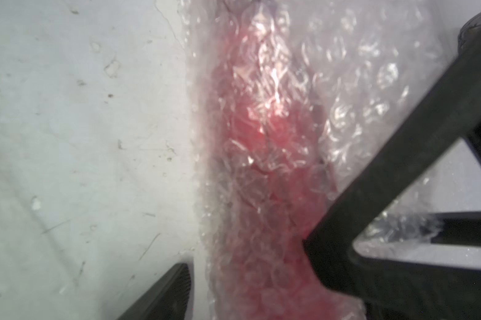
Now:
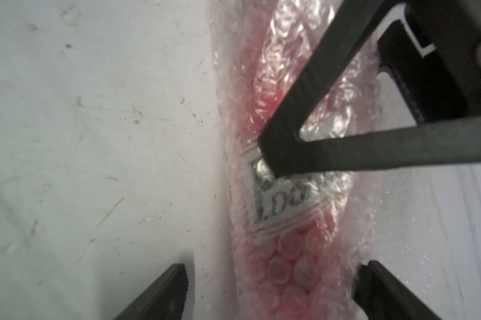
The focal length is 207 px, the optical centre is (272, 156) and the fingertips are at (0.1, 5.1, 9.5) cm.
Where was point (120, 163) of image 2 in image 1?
[156, 200]
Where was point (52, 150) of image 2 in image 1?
[97, 192]
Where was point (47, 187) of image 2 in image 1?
[93, 228]
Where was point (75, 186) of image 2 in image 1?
[117, 225]
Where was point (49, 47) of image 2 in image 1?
[94, 98]
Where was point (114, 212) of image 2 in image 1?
[151, 248]
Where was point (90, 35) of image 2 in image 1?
[128, 84]
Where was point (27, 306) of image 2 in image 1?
out of view
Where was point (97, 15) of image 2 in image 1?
[133, 65]
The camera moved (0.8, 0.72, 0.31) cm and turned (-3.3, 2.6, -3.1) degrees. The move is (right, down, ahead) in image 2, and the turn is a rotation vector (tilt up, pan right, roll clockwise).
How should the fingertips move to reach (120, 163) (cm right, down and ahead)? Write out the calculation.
Same point in image 1: (156, 200)
Lens distortion: small
Without the rotation = (156, 200) rotated by (3.3, -2.6, 3.1) degrees = (143, 182)
Shift in x = 143 − 120 = 23 px
Pixels from centre = 143 − 272 = -129 px
Depth = (focal length × move right − pixels from centre × move ahead) / shift = (207 × 0.8 − (-129) × 0.31) / 23 = (165.6 − (-39.99)) / 23 = 205.59 / 23 = 8.9 cm
Right of the camera = (x − centre x) × depth / focal length = (120 − 272) × 8.9 / 207 = -6.5 cm
Down from the camera = (y − centre y) × depth / focal length = (163 − 156) × 8.9 / 207 = 0.3 cm
Offset = (right, down, depth) − fingertips = (-6.5, 0.3, 8.9) − (0.1, 5.1, 9.5) = (-6.6, -4.8, -0.6) cm
Would closing now pinch that exact spot? no
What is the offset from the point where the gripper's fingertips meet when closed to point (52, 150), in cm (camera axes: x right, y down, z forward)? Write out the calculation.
Same point in image 1: (97, 192)
Lens distortion: small
Without the rotation = (97, 192) rotated by (3.3, -2.6, 3.1) degrees = (80, 171)
Shift in x = 80 − 52 = 28 px
Pixels from centre = 80 − 272 = -192 px
Depth = (focal length × move right − pixels from centre × move ahead) / shift = (207 × 0.8 − (-192) × 0.31) / 28 = (165.6 − (-59.52)) / 28 = 225.12 / 28 = 8.0 cm
Right of the camera = (x − centre x) × depth / focal length = (52 − 272) × 8.0 / 207 = -8.5 cm
Down from the camera = (y − centre y) × depth / focal length = (150 − 156) × 8.0 / 207 = -0.2 cm
Offset = (right, down, depth) − fingertips = (-8.5, -0.2, 8.0) − (0.1, 5.1, 9.5) = (-8.6, -5.3, -1.5) cm
Would closing now pinch that exact spot? no
